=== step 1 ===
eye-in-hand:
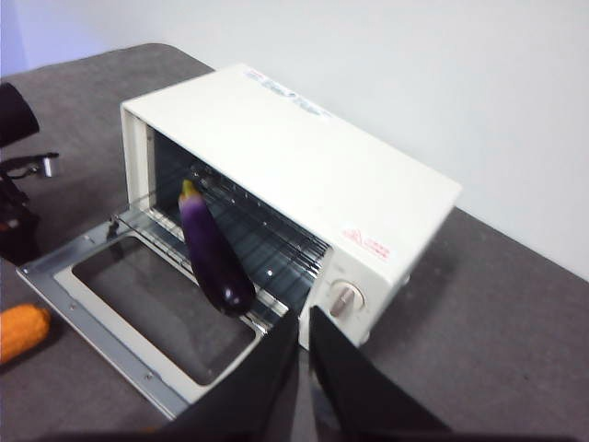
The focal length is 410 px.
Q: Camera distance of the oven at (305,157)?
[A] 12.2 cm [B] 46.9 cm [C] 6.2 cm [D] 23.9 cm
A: [B] 46.9 cm
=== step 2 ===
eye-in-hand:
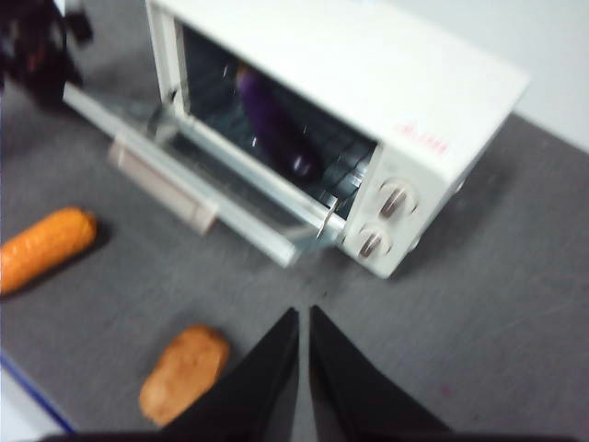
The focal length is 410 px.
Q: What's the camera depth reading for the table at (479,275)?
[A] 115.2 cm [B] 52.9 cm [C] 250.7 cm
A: [B] 52.9 cm
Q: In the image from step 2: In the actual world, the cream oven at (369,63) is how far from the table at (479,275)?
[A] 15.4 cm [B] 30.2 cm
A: [B] 30.2 cm
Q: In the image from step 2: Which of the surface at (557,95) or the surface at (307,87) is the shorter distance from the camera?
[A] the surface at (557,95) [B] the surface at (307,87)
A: [B] the surface at (307,87)
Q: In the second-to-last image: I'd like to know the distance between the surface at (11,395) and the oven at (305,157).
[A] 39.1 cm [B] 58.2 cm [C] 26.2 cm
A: [A] 39.1 cm
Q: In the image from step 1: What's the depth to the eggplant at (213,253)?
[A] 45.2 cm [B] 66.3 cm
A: [A] 45.2 cm
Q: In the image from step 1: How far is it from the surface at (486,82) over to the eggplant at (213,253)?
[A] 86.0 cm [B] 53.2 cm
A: [B] 53.2 cm
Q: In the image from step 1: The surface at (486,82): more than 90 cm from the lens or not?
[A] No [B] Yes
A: [A] No
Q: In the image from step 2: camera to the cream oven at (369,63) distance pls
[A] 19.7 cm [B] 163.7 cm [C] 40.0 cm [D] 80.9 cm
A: [C] 40.0 cm
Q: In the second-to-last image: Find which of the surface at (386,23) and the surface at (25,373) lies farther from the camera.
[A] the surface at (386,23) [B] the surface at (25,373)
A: [A] the surface at (386,23)
